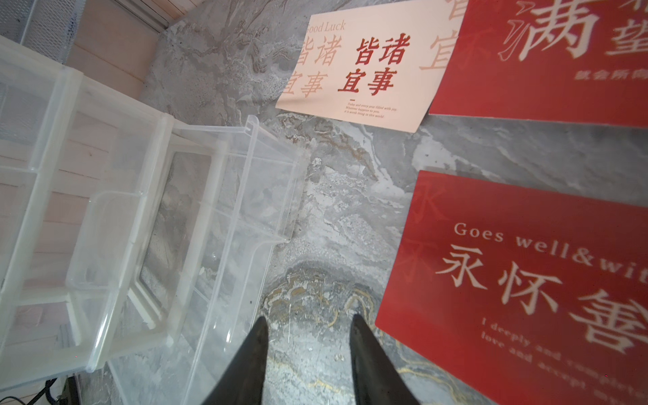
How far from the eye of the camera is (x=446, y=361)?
117mm

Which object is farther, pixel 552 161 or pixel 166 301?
pixel 166 301

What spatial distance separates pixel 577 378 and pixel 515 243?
0.168ft

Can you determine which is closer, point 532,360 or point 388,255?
point 532,360

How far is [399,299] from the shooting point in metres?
0.14

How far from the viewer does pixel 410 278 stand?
5.28 inches

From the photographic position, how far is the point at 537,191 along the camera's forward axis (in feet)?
0.35

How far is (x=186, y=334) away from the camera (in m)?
0.26

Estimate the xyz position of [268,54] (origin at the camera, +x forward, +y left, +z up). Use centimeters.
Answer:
(27.0, 5.1, 16.1)

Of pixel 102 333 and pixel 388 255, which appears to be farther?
pixel 102 333

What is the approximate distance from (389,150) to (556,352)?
0.398 ft

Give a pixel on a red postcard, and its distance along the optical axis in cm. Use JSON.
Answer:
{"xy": [544, 60], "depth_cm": 11.5}

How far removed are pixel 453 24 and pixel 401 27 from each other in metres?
0.04

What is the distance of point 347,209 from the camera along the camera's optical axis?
0.17 metres

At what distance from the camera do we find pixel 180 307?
26.5 cm

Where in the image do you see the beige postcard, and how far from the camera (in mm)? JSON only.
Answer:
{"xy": [368, 63], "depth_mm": 180}

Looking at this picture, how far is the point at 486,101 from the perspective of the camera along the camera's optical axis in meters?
0.13

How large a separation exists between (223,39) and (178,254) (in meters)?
0.30

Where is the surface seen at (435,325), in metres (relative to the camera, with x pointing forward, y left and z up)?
(0.122, -0.067, -0.063)

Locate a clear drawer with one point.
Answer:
(224, 217)
